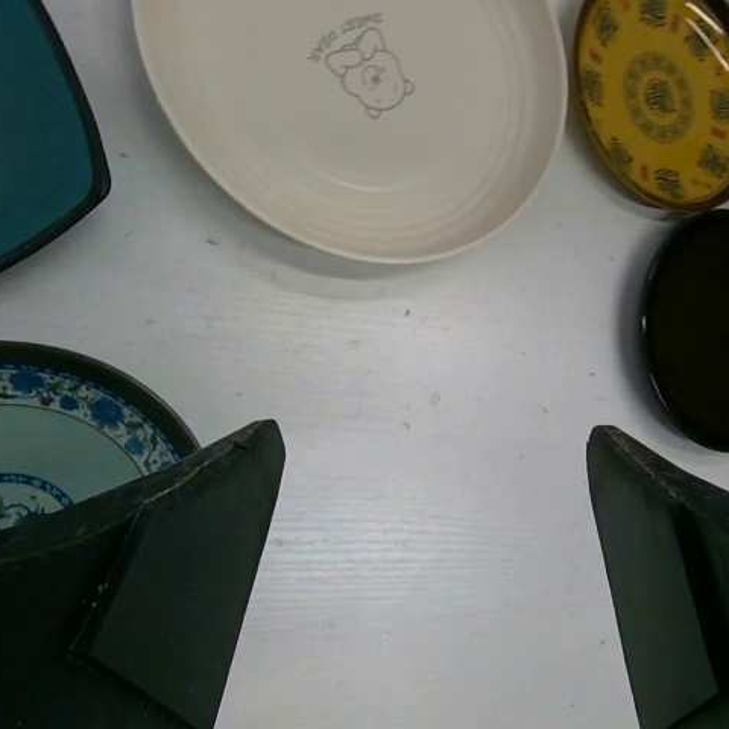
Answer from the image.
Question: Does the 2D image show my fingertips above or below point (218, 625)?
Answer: The fingertips appear above point (218, 625) in the 2D image.

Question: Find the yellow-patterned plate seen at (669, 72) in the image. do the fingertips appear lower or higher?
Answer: The fingertips are lower in the image.

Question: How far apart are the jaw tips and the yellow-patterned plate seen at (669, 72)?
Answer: roughly 326 millimeters

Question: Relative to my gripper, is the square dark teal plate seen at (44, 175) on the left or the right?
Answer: Looks like left.

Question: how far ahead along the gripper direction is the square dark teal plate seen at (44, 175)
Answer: 108 millimeters or so.

